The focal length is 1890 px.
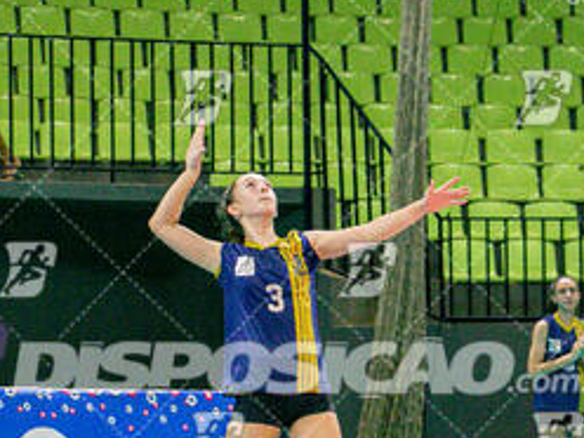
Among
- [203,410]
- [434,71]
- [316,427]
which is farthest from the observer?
[434,71]

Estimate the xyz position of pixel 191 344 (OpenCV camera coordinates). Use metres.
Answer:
(-0.85, 1.06, 15.96)

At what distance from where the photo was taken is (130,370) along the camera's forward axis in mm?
15737

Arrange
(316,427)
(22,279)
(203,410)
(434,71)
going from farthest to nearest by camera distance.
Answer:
(434,71) > (22,279) > (203,410) > (316,427)

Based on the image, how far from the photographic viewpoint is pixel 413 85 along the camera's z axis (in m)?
14.9

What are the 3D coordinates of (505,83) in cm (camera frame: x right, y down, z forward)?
(221, -140, 1979)

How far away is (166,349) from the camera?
15.8 meters

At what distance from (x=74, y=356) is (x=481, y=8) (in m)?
7.77

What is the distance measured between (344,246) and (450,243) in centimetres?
724

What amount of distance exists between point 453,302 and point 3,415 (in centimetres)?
574

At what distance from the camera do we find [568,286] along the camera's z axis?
47.3 ft

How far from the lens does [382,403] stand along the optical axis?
1501cm

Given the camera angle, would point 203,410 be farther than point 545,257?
No

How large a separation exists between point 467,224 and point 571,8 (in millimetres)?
5472

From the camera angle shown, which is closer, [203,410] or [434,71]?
[203,410]

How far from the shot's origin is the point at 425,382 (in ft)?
50.5

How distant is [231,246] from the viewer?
9069 millimetres

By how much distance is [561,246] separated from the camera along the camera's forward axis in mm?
17122

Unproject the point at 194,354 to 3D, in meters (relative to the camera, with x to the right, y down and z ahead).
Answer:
(-0.83, 1.15, 16.01)

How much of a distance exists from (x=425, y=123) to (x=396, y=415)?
2315mm

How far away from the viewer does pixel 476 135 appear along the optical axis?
18.7 metres

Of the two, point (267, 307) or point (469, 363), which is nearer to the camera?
point (267, 307)

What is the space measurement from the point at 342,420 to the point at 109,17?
555 centimetres
